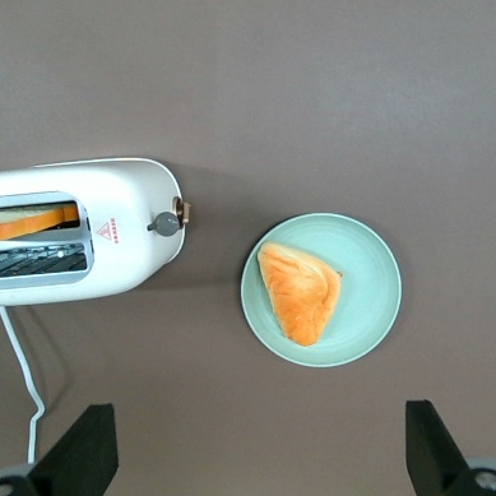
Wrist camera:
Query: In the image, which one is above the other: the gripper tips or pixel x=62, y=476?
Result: The gripper tips appear above pixel x=62, y=476 in the image.
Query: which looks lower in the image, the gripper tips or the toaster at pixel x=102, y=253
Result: In the image, the gripper tips appear lower than the toaster at pixel x=102, y=253.
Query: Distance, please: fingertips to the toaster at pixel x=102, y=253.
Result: My estimate: 0.354 m.
